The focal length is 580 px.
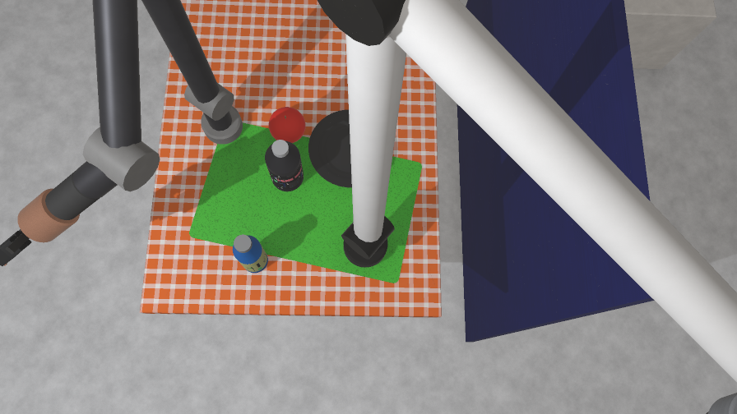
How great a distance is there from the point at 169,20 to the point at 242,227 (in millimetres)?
472

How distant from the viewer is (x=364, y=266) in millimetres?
1154

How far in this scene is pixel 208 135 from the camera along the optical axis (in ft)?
3.926

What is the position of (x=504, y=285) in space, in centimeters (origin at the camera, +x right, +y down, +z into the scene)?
(34.1, 19.7, 145.5)

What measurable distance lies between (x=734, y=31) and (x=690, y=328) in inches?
89.48

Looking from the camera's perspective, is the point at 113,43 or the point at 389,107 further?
the point at 113,43

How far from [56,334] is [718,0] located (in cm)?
270.8

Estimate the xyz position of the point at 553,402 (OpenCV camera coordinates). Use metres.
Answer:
(0.587, 0.624, 1.849)

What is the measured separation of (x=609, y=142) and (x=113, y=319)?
1.589 m

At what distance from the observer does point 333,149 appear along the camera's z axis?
1.231m

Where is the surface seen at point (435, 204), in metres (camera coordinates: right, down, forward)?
(0.140, -0.004, 1.215)

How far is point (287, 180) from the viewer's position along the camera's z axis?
1.136 meters

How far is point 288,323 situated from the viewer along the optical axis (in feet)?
6.154

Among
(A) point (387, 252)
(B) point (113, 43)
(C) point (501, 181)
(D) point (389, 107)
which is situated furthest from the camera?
(C) point (501, 181)

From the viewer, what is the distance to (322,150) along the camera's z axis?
4.019 ft

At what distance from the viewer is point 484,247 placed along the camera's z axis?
1663 mm

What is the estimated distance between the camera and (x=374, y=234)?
0.988 m

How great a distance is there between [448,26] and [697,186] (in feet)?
6.650

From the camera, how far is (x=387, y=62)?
0.470 metres

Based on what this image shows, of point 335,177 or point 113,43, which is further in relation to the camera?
point 335,177

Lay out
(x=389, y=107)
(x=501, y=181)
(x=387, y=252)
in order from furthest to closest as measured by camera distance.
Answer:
1. (x=501, y=181)
2. (x=387, y=252)
3. (x=389, y=107)

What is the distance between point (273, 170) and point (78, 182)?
397mm
